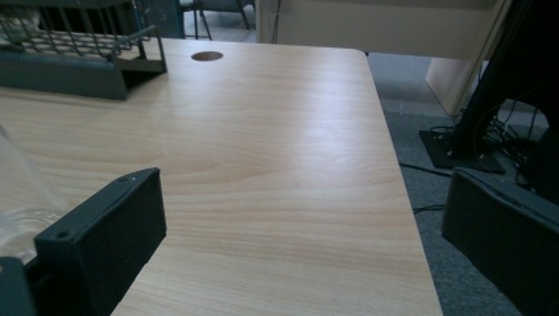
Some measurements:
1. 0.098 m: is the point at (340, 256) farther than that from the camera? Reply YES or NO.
YES
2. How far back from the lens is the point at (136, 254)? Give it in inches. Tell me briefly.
From the lens, the point at (136, 254) is about 2.9 in away.
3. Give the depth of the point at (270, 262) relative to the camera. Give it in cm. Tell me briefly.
The point at (270, 262) has a depth from the camera of 16.5 cm.
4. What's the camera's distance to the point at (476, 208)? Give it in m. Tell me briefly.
In this image, the depth of the point at (476, 208) is roughly 0.077 m.
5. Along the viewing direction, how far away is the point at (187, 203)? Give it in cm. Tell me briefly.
From the viewpoint of this photo, the point at (187, 203) is 20.0 cm away.
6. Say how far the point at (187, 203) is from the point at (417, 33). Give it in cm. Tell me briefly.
The point at (187, 203) and the point at (417, 33) are 164.3 cm apart.
